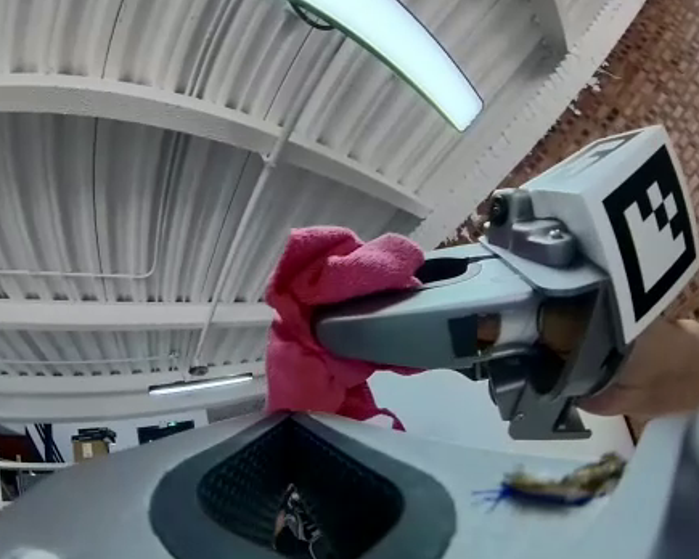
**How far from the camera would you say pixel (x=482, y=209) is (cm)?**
151.2 cm.

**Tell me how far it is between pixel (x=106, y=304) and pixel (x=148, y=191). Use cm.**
97.2 cm.

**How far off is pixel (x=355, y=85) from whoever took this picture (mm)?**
1023 mm.

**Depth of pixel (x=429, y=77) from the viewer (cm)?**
74.4 cm.

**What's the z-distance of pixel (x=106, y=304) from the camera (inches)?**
47.1 in.

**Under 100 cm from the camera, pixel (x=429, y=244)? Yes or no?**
No.

